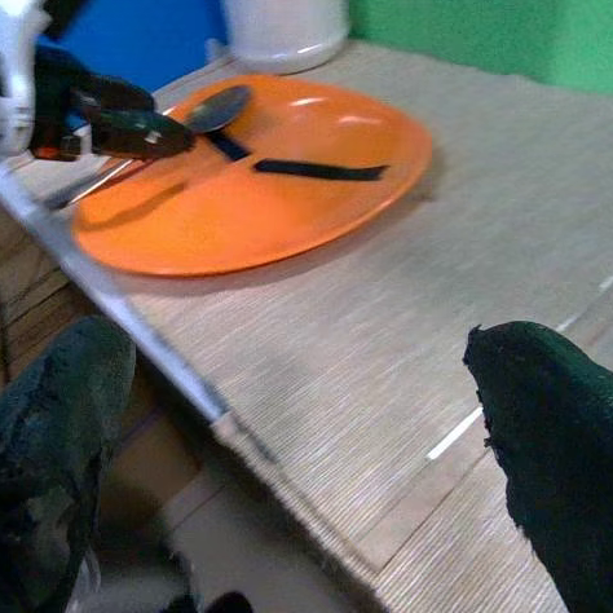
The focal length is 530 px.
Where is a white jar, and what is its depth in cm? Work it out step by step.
Location: (282, 31)
Edge pixels: (229, 32), (347, 32)
Size in the image = 347 - 229 = 118 px
True size ≈ 11.0 cm
Depth = focal length · true size / size in the image = 530 · 11.0 / 118 = 49.4 cm
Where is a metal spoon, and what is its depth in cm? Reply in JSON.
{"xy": [221, 107], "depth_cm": 42.8}
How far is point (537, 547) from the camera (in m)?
0.08
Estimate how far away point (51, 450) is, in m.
0.07
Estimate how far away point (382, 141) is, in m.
0.36
